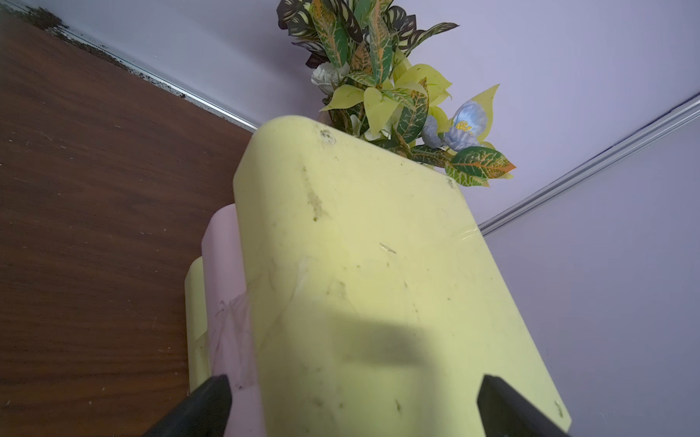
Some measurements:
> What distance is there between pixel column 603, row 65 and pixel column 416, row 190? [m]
0.541m
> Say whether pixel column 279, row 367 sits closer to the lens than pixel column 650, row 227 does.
Yes
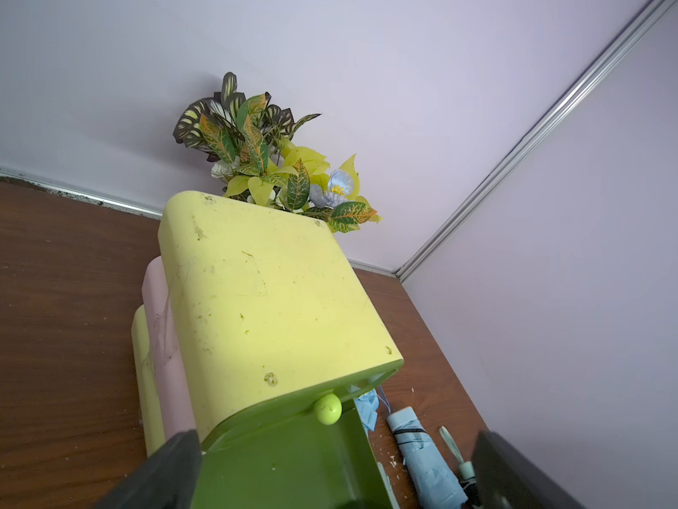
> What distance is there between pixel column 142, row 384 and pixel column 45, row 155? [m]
0.391m
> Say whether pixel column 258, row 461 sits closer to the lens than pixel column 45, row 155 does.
Yes
